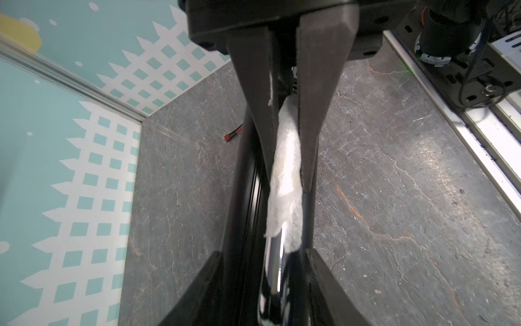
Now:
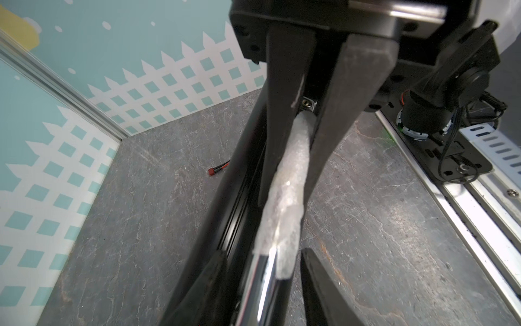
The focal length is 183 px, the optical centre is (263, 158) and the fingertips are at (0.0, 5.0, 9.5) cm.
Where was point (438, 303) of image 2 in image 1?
[448, 224]
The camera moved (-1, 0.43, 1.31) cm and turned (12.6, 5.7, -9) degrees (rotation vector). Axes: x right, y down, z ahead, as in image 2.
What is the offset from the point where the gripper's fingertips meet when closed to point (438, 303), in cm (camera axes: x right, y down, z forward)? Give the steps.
Same point in image 1: (448, 224)
Lens distortion: small
Without the rotation = (448, 224) rotated by (-12.6, -5.7, 9) degrees = (419, 294)
Disparity in x = 419 − 438 = -19 px
Pixels from centre = 419 − 263 = 156 px
Depth = (focal length × move right − pixels from centre × move ahead) / disparity = (183 × (-1) − 156 × 1.31) / (-19) = (-183 − 204.36) / (-19) = -387.36 / (-19) = 20.4 cm
Right of the camera ≈ 19.6 cm
Down from the camera ≈ 15.3 cm
Offset = (right, down, depth) − fingertips = (19.6, 15.3, 20.4) − (0.0, 5.0, 9.5) = (19.6, 10.3, 10.9) cm
Between the fingers? no
